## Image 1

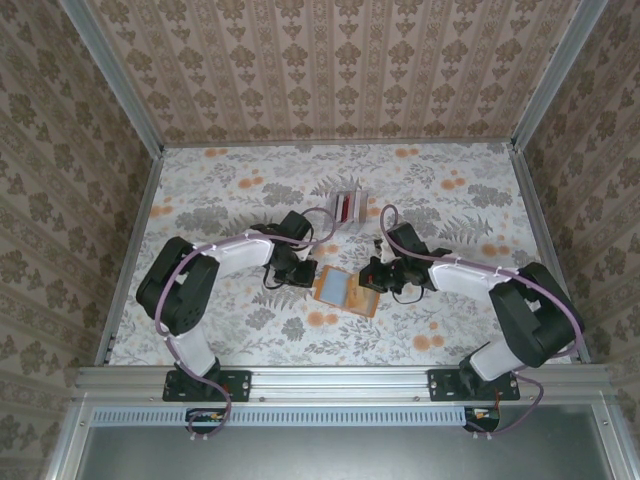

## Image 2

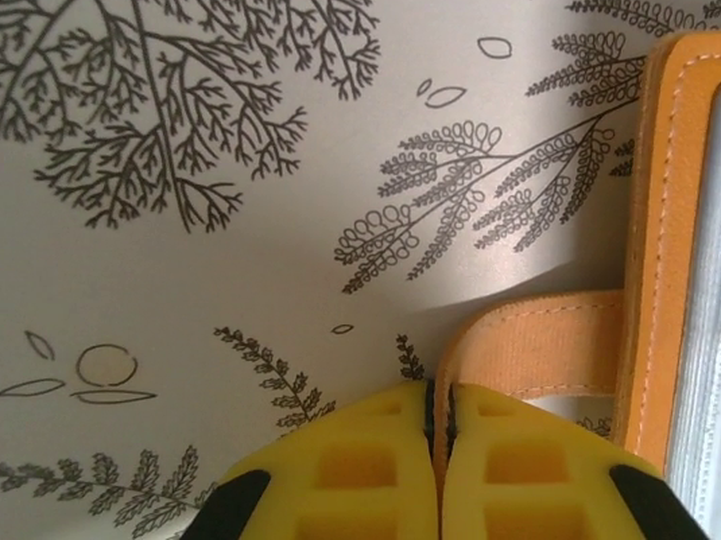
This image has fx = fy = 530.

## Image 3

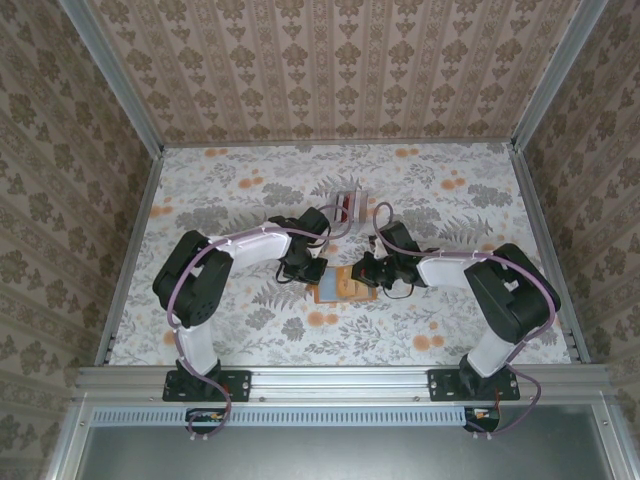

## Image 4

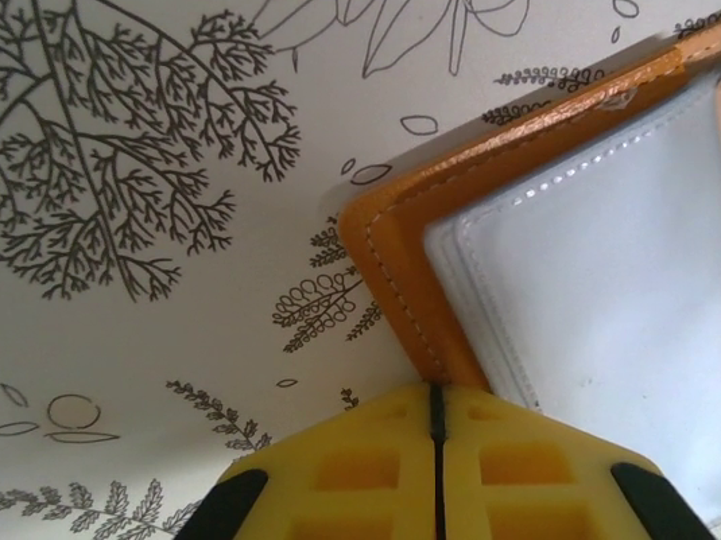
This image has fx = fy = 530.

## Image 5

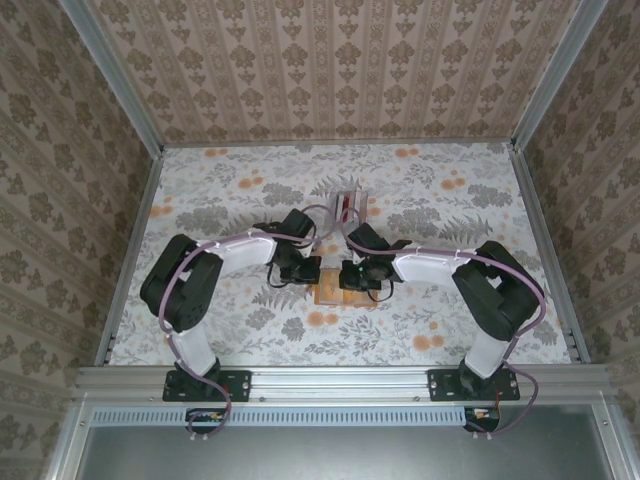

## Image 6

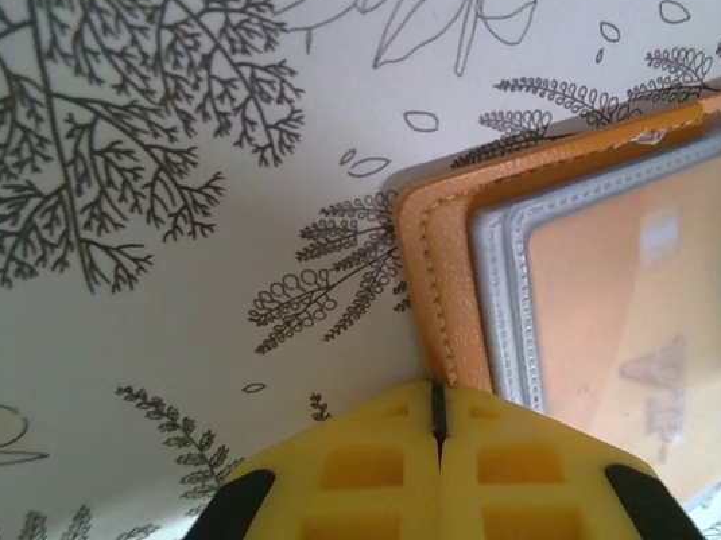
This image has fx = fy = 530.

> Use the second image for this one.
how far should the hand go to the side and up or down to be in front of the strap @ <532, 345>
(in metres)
0.016m right and 0.012m up
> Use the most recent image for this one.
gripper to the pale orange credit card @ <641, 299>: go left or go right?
right
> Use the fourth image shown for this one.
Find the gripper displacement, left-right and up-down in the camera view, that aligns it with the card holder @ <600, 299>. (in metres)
0.027m right and 0.020m up
